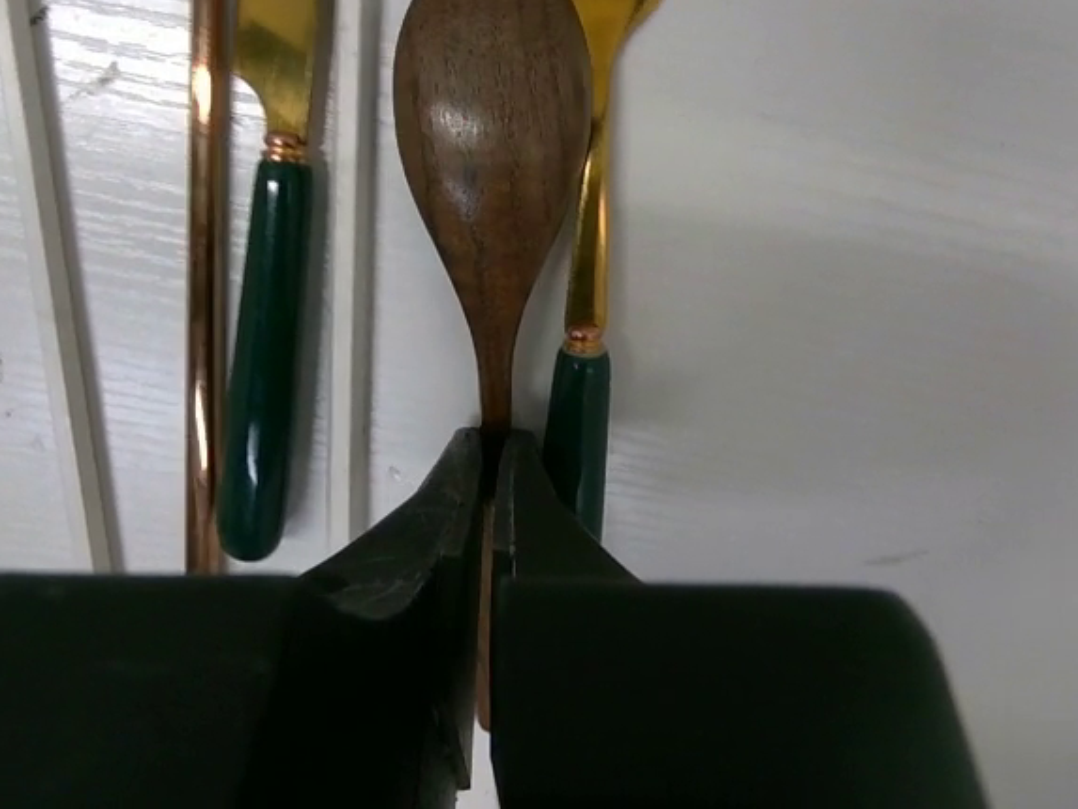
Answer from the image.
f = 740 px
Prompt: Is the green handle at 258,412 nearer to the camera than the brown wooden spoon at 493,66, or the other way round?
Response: the brown wooden spoon

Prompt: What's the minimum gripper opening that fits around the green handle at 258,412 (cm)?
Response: approximately 1.1 cm

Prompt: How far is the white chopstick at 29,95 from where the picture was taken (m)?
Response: approximately 0.128 m

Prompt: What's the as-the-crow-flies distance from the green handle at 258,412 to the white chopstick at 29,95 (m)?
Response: approximately 0.068 m

